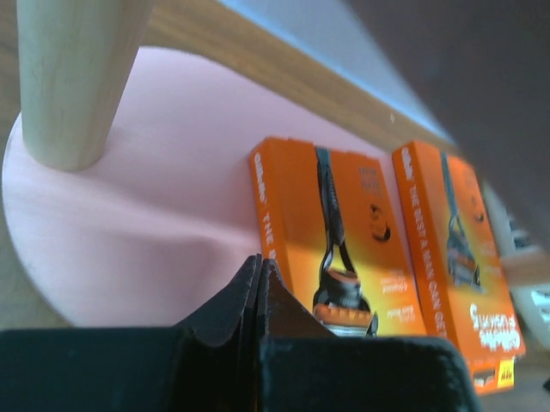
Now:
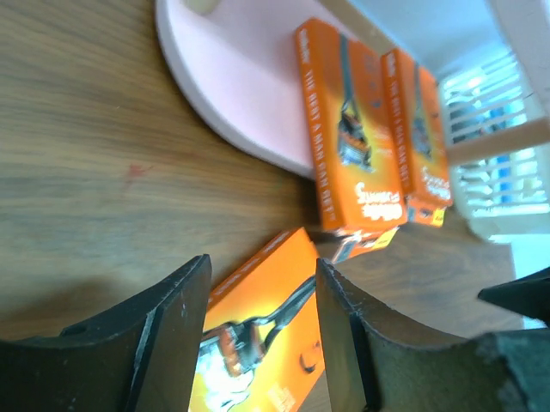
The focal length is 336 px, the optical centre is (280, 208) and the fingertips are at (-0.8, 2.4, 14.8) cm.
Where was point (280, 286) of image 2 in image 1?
out of view
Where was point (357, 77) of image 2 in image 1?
[350, 203]
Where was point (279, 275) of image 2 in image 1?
out of view
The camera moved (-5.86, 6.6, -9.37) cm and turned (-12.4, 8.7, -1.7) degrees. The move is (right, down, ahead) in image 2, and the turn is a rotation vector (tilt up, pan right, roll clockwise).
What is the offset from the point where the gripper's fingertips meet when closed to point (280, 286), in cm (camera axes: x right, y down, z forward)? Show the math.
Match in image 1: out of view, so can't triangulate
Estimated depth ≈ 23.8 cm
Right of the camera = (x − centre x) × depth ÷ focal length = (280 − 280) × 23.8 ÷ 336 = 0.0 cm
Down from the camera = (y − centre y) × depth ÷ focal length = (286 − 208) × 23.8 ÷ 336 = 5.5 cm
From the fingertips = (right, down, depth) − fingertips = (0.0, 5.5, 23.8) − (-0.8, 2.4, 14.8) = (0.8, 3.1, 9.0) cm
Is that point where the fingertips would close? no
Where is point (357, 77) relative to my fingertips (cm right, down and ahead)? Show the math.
Match in image 1: (350, 203)
Lens distortion: small
Corrected for the turn = (350, 203) rotated by (12.4, -8.7, 1.7) degrees = (300, 131)
Disparity in x = 300 − 357 = -57 px
Pixels from centre = 300 − 280 = 20 px
Depth = (focal length × move right − pixels from centre × move ahead) ÷ disparity = (336 × (-5.86) − 20 × (-9.37)) ÷ (-57) = (-1968.96 − (-187.4)) ÷ (-57) = -1781.56 ÷ (-57) = 31.3 cm
Right of the camera = (x − centre x) × depth ÷ focal length = (357 − 280) × 31.3 ÷ 336 = 7.2 cm
Down from the camera = (y − centre y) × depth ÷ focal length = (77 − 208) × 31.3 ÷ 336 = -12.2 cm
From the fingertips = (right, down, depth) − fingertips = (7.2, -12.2, 31.3) − (-0.8, 2.4, 14.8) = (8.0, -14.6, 16.5) cm
Is that point where the fingertips would close? no
